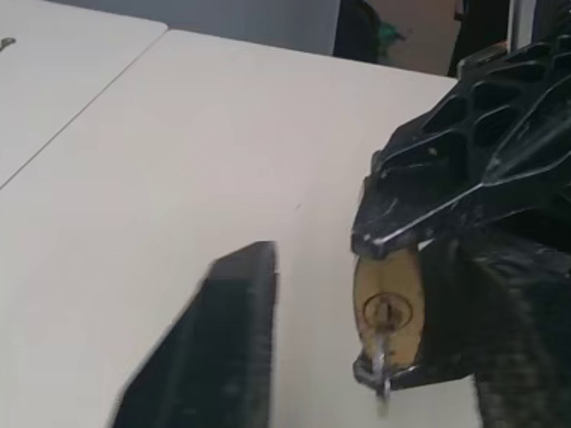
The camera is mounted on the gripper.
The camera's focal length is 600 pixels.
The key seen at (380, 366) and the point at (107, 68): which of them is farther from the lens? the point at (107, 68)
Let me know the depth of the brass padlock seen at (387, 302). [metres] 0.093 m
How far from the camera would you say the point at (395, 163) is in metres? 0.097 m
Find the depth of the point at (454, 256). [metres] 0.086 m
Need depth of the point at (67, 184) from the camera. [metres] 0.379 m
